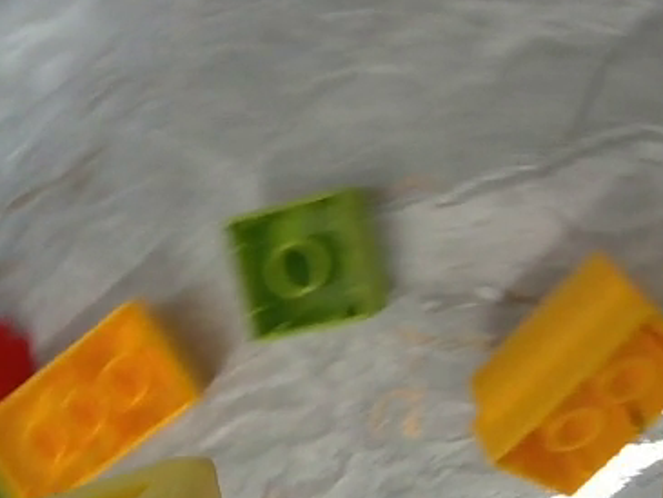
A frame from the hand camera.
<question>If the camera rolled a full turn around its lens axis, which side of the image would the orange brick at <593, 371> be on, left or right?</question>
<answer>right</answer>
<question>If this photo were rotated 180 degrees, which side of the small green brick at <307, 262> would the orange brick at <593, 371> be on: right or left?</question>
<answer>left</answer>
<question>Cropping slivers off the image's lower edge, which object is lost sooner, the orange brick at <593, 371> or the small green brick at <307, 262>?</question>
<answer>the orange brick</answer>
